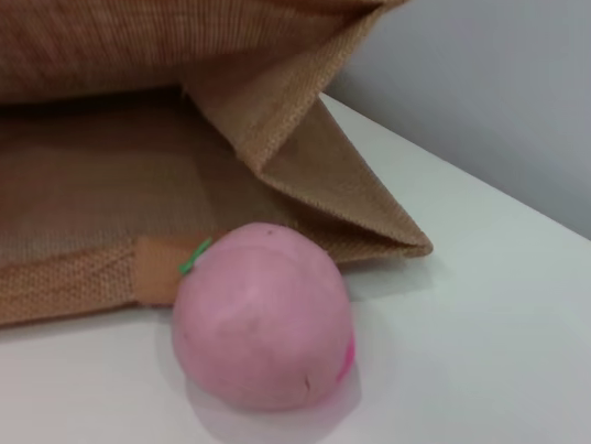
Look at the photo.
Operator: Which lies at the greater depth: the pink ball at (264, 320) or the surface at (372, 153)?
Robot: The surface at (372, 153)
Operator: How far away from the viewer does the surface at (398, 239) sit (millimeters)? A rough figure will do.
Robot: ~268 mm
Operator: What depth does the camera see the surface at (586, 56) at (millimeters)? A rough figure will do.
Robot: ~320 mm
